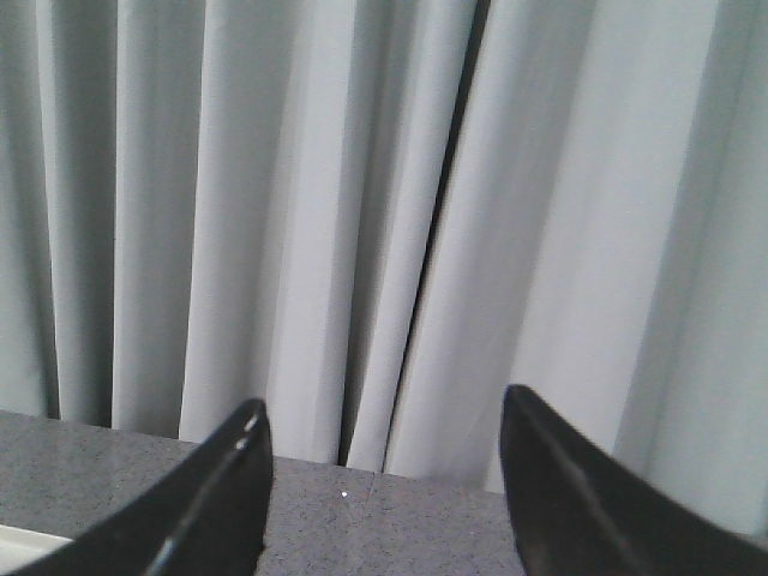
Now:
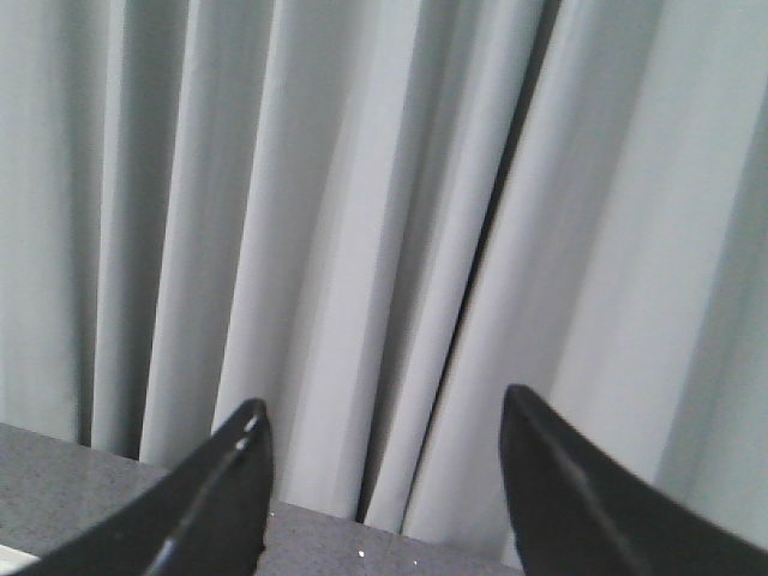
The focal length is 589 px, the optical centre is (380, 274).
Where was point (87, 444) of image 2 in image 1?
[55, 416]
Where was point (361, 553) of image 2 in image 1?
[344, 494]
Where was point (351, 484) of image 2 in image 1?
[329, 429]
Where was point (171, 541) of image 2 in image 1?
on the gripper
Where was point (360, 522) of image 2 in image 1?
[342, 465]
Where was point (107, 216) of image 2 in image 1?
[47, 177]
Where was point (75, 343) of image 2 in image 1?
[30, 315]
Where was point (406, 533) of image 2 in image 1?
[388, 470]
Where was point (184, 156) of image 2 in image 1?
[122, 107]
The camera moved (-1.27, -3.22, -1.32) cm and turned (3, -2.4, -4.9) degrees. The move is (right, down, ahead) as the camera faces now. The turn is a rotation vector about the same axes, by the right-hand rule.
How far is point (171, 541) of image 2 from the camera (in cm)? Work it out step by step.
In image 1: it moves with the camera, so can't triangulate
Estimated depth ≈ 6.8 cm
